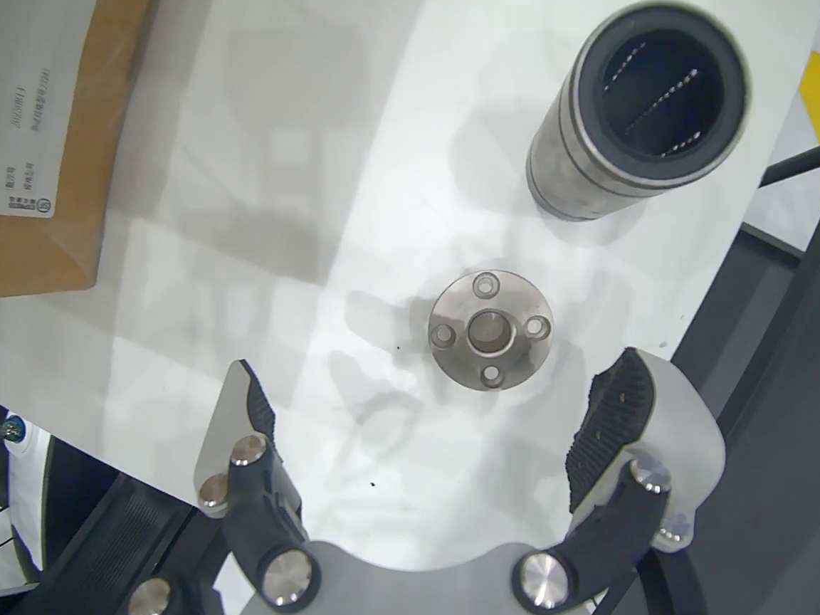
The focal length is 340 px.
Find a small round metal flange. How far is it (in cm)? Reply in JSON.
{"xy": [490, 328], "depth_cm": 15.6}
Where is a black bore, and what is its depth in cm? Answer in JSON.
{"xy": [635, 112], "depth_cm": 12.0}
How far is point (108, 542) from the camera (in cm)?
53.5
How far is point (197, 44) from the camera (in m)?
0.160
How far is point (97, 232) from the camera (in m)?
0.181
